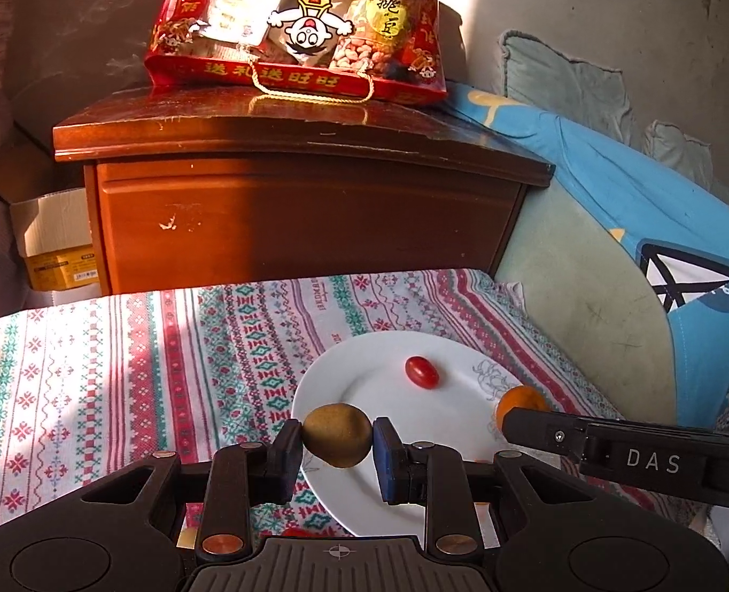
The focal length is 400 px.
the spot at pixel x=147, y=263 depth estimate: 323 mm
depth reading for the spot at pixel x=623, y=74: 772 mm
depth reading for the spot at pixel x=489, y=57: 640 mm
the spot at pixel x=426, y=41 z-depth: 457 mm
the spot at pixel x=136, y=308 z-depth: 299 mm
